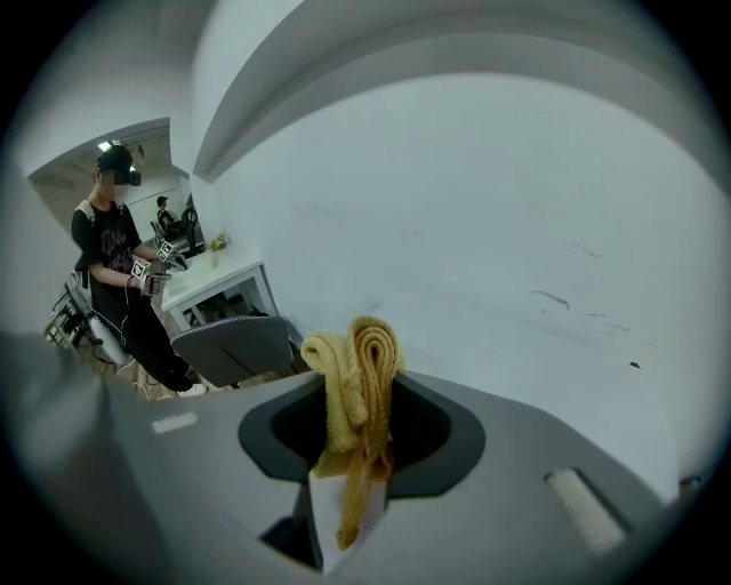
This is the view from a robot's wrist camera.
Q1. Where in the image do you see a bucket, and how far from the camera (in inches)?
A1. No bucket in view, so I can't say.

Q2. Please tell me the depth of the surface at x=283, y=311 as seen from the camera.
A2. 41.4in

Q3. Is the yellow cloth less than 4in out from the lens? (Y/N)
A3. Y

